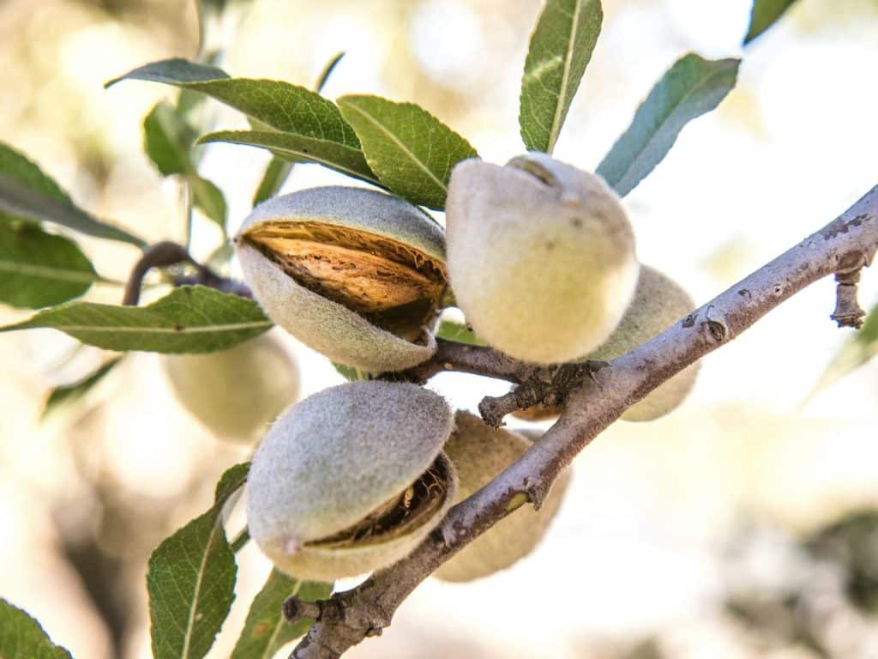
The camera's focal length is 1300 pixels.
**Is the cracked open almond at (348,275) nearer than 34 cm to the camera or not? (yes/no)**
yes

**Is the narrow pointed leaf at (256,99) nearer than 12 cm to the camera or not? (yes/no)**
no

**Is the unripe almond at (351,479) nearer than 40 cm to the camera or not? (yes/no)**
yes

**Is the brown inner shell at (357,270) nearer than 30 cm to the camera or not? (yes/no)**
yes

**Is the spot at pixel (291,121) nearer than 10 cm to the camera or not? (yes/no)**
no

